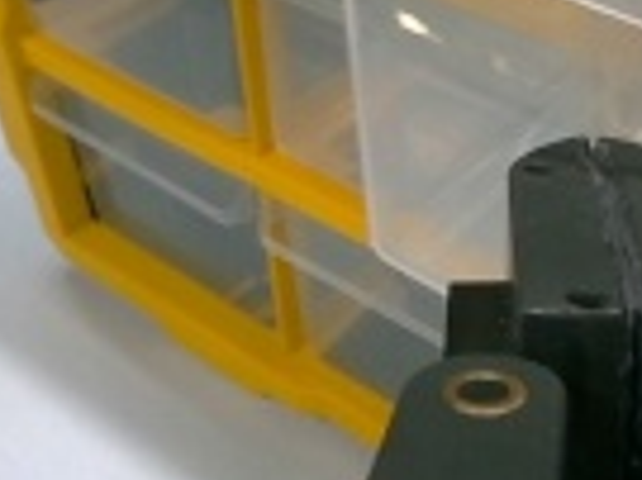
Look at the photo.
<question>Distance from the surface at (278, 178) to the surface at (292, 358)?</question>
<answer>9.2 cm</answer>
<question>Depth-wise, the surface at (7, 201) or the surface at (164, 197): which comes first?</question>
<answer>The surface at (164, 197)</answer>
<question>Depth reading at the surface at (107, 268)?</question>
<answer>44.9 cm</answer>
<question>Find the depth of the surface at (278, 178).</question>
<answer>33.2 cm</answer>
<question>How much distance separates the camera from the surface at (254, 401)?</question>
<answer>41.7 cm</answer>
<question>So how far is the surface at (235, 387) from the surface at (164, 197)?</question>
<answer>8.0 cm</answer>
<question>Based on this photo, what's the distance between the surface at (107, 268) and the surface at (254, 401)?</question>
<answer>8.6 cm</answer>
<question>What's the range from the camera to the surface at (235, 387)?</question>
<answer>42.4 cm</answer>
